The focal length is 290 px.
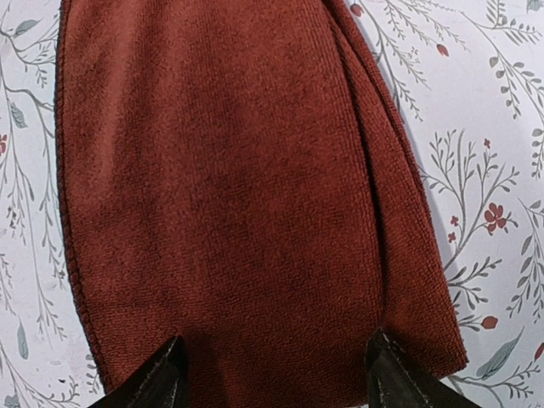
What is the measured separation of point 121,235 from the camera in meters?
0.096

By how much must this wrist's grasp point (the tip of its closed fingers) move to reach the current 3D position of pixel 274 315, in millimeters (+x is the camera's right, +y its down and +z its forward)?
(-1, -14, 0)

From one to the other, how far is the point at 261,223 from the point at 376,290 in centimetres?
4.5

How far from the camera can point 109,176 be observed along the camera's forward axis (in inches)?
3.82

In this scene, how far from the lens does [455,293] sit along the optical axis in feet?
0.327

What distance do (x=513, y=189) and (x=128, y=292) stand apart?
16.9cm

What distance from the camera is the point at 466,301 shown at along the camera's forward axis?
9.9cm

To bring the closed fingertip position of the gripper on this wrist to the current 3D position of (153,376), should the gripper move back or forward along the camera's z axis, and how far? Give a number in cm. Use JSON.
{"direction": "back", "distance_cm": 2.8}

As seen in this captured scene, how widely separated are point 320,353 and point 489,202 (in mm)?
93

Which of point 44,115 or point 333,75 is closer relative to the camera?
point 333,75

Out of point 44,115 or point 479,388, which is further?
point 44,115

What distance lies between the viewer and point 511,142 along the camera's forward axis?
0.335 feet

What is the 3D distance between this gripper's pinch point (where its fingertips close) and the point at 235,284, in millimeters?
28

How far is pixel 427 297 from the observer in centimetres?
8.5

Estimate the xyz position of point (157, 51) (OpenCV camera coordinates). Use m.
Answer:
(-0.047, -0.061, 0.100)

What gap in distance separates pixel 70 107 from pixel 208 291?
10.1cm

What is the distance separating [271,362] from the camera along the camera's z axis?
0.306 feet

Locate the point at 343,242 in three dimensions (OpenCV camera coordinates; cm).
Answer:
(2.3, 1.3, 9.2)

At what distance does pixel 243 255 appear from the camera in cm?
9.5

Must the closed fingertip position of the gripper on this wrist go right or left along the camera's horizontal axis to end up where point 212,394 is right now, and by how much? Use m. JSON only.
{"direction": "left", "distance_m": 0.025}

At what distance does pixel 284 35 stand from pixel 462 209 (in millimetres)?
99

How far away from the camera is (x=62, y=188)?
0.328ft

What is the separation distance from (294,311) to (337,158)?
5.3 centimetres

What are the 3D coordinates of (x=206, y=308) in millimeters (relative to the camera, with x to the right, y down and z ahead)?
(-23, 37, 94)
